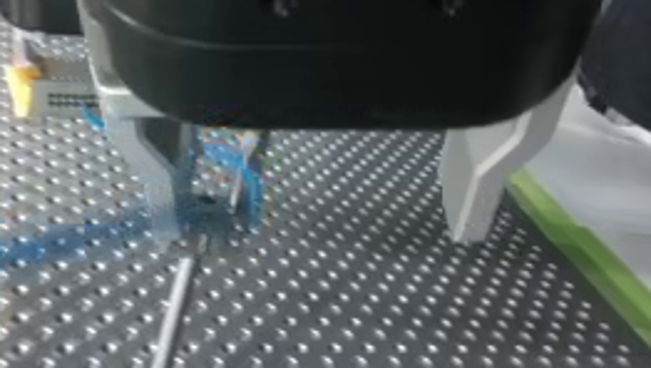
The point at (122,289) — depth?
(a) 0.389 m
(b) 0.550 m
a
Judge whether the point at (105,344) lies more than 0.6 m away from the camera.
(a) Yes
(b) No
b
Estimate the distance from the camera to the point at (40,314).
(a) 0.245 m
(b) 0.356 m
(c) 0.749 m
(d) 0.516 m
b
